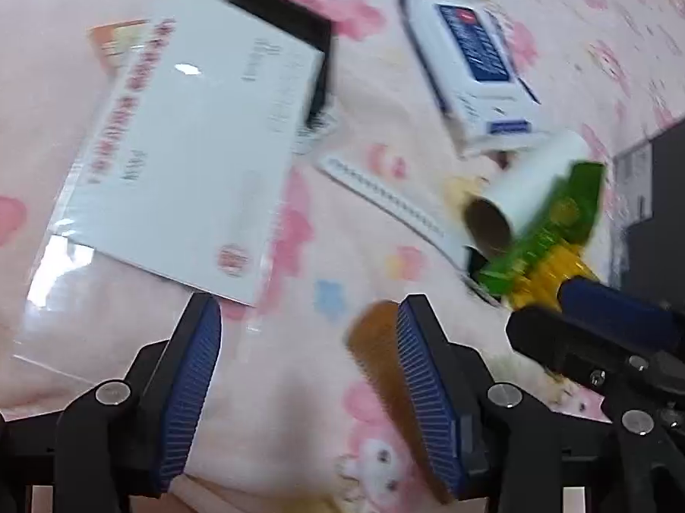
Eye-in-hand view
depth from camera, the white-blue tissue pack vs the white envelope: farther
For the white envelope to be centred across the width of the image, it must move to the right.
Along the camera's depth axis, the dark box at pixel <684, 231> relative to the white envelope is farther.
